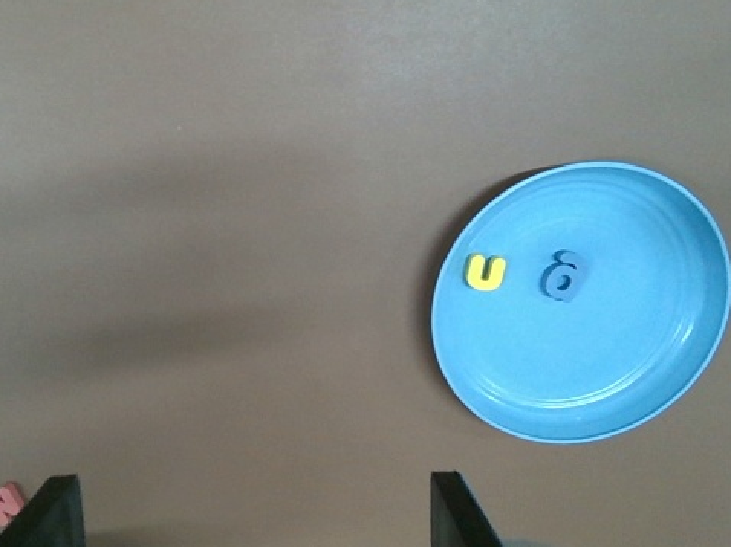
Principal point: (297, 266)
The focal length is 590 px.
[request] The blue letter's position minus the fingertip position, in camera axes x right, y down, z forward, units of millimetres: what is it?
[reply] 191, -54, 240
